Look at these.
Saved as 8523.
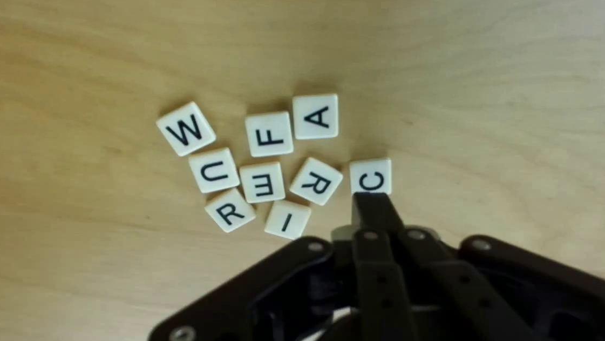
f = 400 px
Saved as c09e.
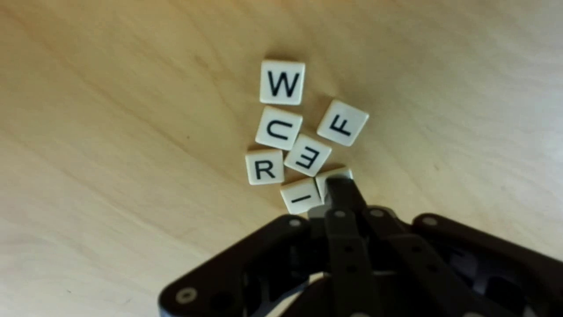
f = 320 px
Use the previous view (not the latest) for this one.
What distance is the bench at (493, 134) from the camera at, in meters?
0.178 m

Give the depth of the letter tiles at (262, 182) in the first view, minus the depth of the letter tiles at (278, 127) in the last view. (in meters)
0.028 m

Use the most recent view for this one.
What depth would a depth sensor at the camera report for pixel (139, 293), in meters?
0.213 m

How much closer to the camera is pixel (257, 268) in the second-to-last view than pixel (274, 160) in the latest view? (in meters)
0.051 m

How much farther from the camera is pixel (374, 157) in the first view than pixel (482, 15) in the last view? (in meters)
0.046 m

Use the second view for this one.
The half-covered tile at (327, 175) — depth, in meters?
0.169 m

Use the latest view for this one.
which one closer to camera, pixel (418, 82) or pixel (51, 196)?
pixel (418, 82)

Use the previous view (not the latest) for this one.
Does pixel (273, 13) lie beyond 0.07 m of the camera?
yes

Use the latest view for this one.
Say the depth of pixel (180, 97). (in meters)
0.147 m

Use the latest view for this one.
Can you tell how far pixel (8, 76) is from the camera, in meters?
0.140 m

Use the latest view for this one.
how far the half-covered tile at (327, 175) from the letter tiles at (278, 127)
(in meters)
0.039 m

